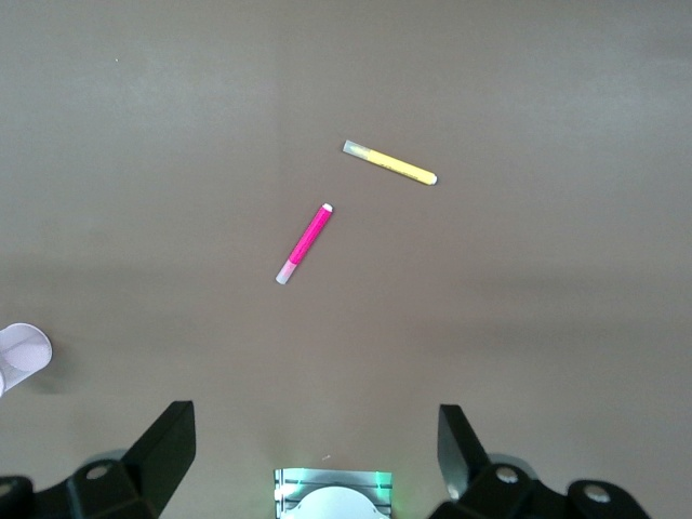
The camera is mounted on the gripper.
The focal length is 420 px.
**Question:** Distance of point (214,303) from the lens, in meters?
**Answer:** Approx. 0.628m

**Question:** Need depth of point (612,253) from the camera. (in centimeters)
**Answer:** Approx. 58.8cm

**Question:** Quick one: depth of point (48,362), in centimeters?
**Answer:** Approx. 65.9cm

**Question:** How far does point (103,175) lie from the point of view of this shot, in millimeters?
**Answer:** Approx. 590mm

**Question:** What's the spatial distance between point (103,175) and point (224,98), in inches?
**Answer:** Approx. 8.2in

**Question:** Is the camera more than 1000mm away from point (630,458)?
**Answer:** No

